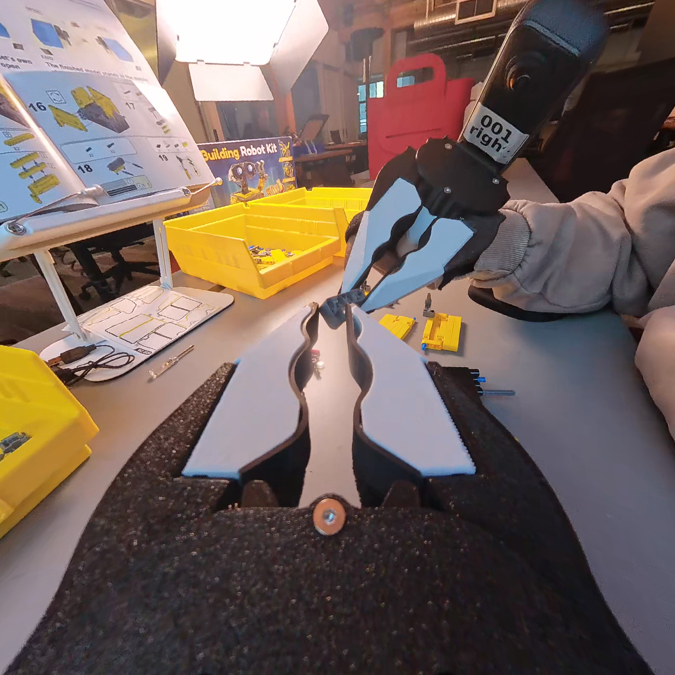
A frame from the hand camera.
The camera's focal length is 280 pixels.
How far back from the lens is the spot at (381, 113)?
95.6 centimeters
How far back from the lens is the spot at (291, 489)?
20.4 centimeters
How far back from the lens is the spot at (506, 663)?
3.7 centimeters
